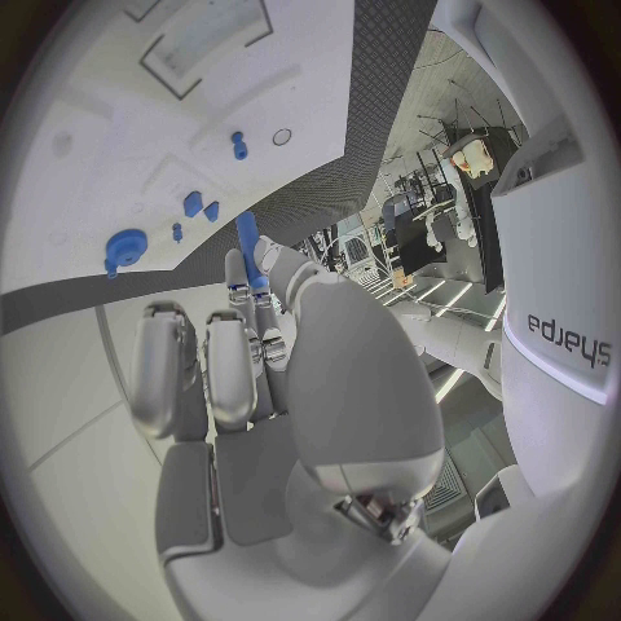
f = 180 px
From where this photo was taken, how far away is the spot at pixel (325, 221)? 0.551 meters
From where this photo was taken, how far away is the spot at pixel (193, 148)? 0.114 meters
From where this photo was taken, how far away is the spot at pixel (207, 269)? 0.464 meters
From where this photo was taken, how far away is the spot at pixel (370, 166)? 0.301 meters
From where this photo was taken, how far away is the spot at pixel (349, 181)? 0.342 meters
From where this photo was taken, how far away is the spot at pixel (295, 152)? 0.188 meters
